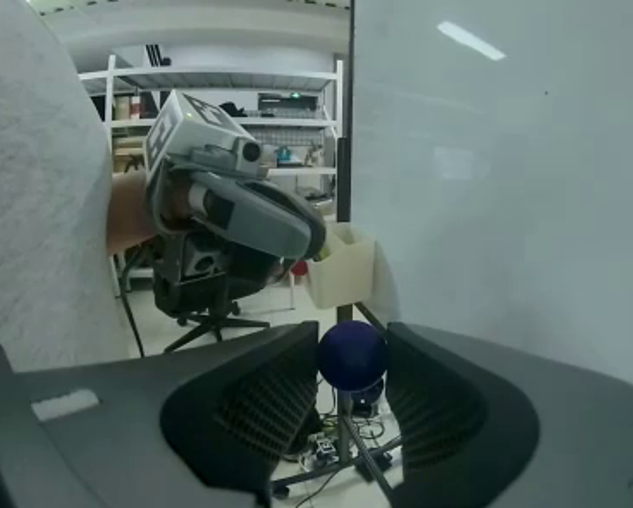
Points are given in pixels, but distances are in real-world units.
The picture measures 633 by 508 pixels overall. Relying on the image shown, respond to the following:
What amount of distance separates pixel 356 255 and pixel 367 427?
1136 mm

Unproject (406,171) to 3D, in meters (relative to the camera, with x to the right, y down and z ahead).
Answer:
(0.116, -0.106, 0.310)

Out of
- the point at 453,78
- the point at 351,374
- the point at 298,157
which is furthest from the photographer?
the point at 298,157

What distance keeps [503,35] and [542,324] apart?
25.7 centimetres

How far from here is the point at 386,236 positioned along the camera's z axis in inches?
14.79

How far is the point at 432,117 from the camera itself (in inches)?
9.75

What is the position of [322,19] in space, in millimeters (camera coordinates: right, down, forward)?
(-27, -2458, 2086)

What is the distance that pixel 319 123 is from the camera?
6.755 ft

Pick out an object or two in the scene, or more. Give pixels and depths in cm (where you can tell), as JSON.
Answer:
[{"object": "board", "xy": [618, 111]}, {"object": "dark blue round magnet", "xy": [351, 357], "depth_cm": 10.6}]

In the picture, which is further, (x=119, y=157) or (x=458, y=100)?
(x=119, y=157)

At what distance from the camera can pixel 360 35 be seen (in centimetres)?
36.1

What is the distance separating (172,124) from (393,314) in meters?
0.359

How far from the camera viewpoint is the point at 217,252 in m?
0.218

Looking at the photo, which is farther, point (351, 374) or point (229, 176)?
point (229, 176)

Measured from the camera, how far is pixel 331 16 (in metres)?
2.075

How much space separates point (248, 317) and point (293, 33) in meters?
2.783

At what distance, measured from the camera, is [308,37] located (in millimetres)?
2190

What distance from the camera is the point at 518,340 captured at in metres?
0.189
